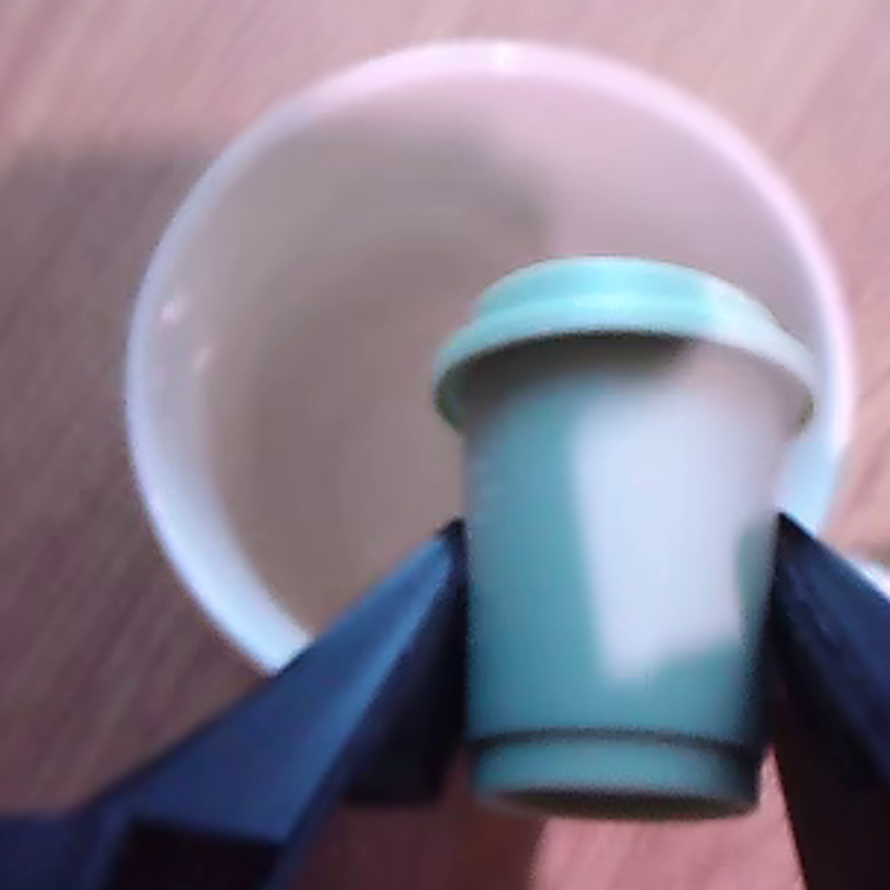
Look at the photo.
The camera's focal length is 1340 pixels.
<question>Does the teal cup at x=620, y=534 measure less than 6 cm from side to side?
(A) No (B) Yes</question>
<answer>B</answer>
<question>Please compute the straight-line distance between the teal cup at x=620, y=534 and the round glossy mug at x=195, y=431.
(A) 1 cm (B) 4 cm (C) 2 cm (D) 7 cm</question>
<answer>D</answer>
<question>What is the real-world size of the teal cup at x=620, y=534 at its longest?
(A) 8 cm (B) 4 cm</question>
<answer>B</answer>
